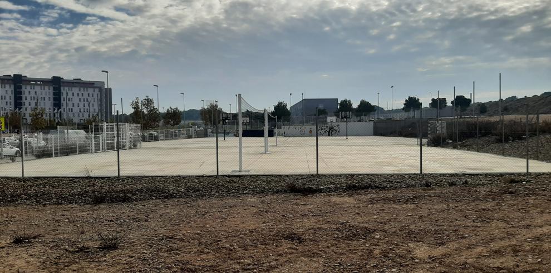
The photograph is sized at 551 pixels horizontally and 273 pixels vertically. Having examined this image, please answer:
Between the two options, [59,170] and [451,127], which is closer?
[59,170]

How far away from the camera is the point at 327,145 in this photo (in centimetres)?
3722

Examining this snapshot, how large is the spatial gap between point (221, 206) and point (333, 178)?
474 centimetres

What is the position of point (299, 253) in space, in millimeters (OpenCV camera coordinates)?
(322, 1553, 5449)

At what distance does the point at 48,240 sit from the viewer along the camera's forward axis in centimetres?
623

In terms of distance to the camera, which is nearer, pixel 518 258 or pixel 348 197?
pixel 518 258

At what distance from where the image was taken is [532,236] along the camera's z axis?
237 inches

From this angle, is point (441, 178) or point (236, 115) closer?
point (441, 178)

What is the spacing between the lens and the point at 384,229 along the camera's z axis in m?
6.58

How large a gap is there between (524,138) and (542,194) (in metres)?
19.9

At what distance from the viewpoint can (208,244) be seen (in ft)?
19.4

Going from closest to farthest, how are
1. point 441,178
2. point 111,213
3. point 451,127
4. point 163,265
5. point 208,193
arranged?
1. point 163,265
2. point 111,213
3. point 208,193
4. point 441,178
5. point 451,127

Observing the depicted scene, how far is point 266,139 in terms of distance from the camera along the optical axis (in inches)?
1052

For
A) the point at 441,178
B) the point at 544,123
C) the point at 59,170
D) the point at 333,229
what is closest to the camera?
the point at 333,229

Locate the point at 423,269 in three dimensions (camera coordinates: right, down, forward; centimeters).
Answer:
(172, 156, 478)

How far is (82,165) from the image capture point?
61.8 ft

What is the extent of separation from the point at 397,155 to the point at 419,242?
56.8 feet

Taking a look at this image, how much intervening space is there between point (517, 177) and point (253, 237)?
9.47 meters

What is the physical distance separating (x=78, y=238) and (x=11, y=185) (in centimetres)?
757

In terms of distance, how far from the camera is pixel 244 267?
16.2ft

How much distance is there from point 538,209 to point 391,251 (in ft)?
13.7

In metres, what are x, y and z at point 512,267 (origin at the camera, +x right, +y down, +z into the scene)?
(2.77, 1.53, 4.79)

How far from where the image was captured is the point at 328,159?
2100 cm
